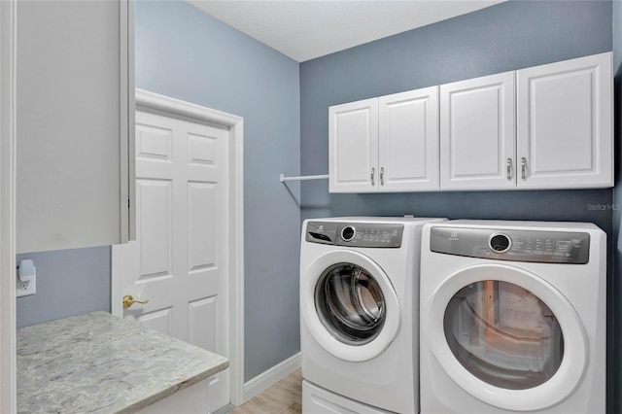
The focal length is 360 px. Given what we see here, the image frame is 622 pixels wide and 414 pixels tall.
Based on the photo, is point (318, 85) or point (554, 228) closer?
point (554, 228)

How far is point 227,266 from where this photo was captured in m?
2.46

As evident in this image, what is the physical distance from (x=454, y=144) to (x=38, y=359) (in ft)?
6.56

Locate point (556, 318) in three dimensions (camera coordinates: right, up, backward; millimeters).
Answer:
(953, -432, -1380)

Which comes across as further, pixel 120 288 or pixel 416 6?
pixel 416 6

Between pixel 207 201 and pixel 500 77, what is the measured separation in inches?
72.0

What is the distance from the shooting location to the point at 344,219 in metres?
2.11

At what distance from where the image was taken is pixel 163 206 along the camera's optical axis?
2.07m

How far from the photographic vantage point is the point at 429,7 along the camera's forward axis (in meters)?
2.19

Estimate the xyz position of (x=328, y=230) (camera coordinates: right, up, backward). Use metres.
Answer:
(0.10, -0.13, -1.98)

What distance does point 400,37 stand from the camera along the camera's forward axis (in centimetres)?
252

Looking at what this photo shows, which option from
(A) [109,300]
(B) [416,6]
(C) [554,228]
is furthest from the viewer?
(B) [416,6]

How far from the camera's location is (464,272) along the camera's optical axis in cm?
152

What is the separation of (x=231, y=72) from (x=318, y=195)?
1135 millimetres

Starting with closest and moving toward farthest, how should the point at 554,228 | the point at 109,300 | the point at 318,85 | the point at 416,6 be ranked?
the point at 554,228
the point at 109,300
the point at 416,6
the point at 318,85

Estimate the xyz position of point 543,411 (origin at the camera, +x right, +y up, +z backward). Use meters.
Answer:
(0.90, -0.79, -1.38)

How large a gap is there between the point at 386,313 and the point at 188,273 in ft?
4.04

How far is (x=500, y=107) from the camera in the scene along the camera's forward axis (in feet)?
5.95

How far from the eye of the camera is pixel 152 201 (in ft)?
6.59

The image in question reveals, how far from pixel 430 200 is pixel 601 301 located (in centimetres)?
119

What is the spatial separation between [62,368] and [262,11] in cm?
209

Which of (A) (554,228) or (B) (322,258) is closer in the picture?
(A) (554,228)

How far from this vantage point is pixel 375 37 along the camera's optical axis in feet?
8.46
